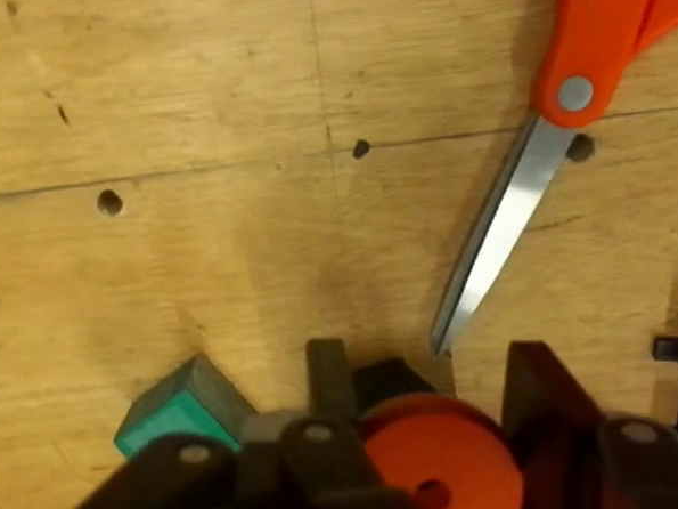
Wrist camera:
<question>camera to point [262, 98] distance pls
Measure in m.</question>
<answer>0.276 meters</answer>
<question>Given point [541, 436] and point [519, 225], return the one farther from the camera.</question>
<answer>point [519, 225]</answer>
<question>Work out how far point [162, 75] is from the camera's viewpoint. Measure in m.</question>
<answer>0.275 meters</answer>
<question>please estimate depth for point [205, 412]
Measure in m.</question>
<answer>0.287 meters</answer>
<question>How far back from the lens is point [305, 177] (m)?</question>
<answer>0.285 meters</answer>
